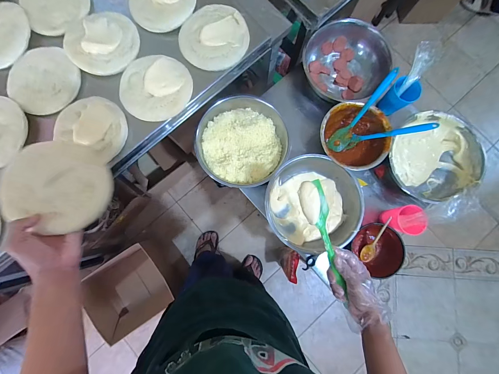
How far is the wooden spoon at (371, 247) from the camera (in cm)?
67.3
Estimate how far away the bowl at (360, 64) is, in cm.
73.1
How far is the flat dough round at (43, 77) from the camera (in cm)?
51.1
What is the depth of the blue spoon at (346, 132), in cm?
69.4
